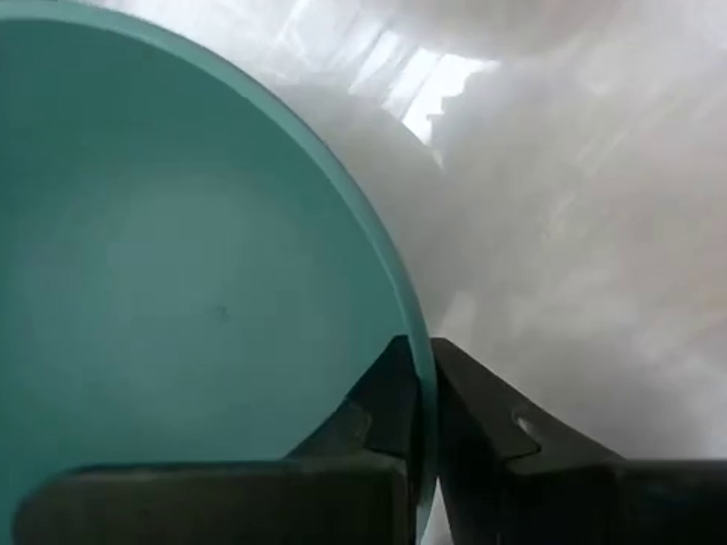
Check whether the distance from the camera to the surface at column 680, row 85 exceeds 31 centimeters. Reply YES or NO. NO
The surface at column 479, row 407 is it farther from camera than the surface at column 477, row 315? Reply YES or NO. NO
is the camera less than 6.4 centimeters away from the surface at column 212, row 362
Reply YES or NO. NO
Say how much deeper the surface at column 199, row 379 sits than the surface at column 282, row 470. 11.5 centimeters
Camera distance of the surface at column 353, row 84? 14.9 centimeters
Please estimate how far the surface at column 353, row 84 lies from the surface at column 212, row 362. 9.4 centimeters
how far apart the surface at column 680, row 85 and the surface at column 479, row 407 11.5 centimeters
